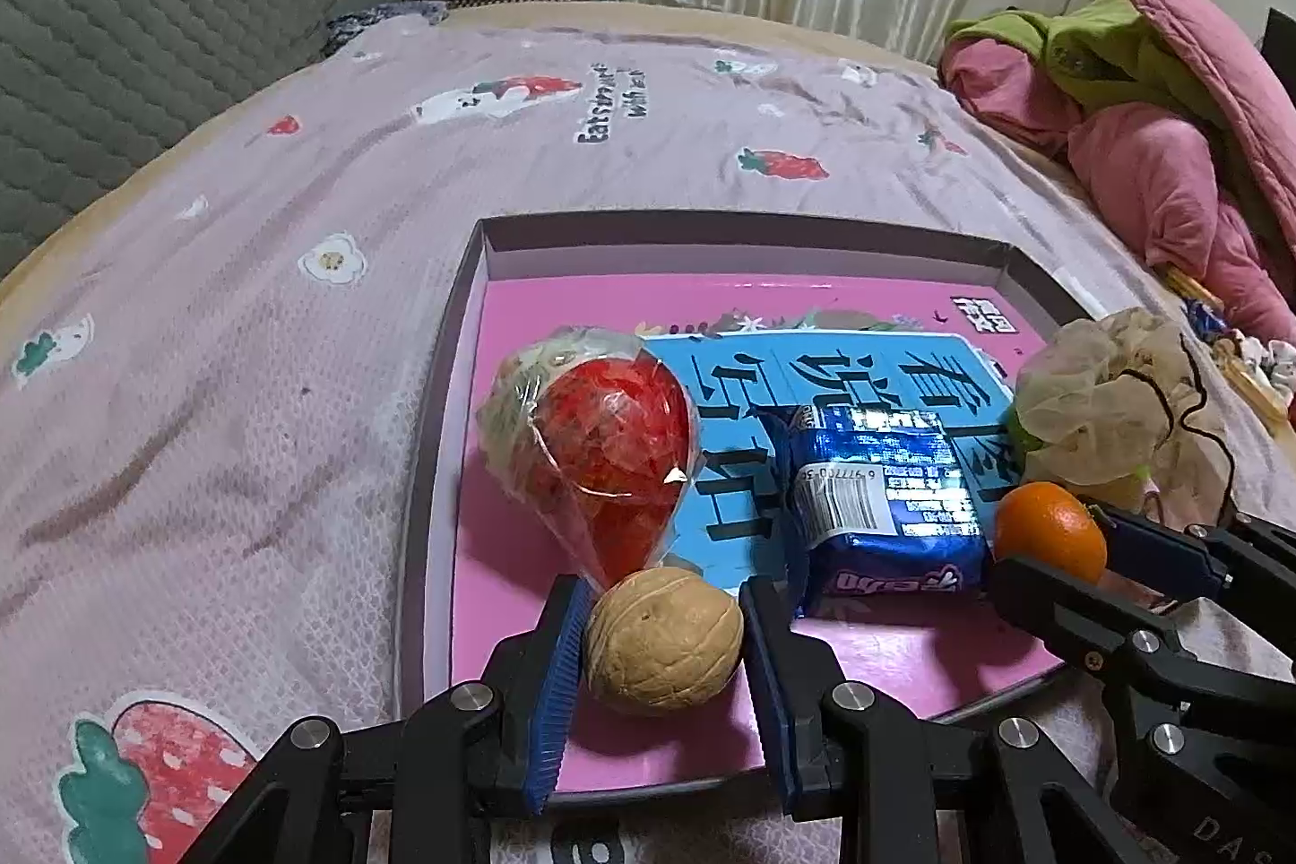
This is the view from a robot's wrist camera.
Operator: Width across the tan walnut at (662, 637), please.
Robot: Approx. 31 mm.
Operator: Which of the tan walnut at (662, 637) and the blue packet at (884, 509) is at the front, depth-wise?
Robot: The tan walnut.
Operator: farther from camera: the pink strawberry-print sheet at (228, 370) or the shallow pink-floored box lid at (857, 254)?
Robot: The shallow pink-floored box lid.
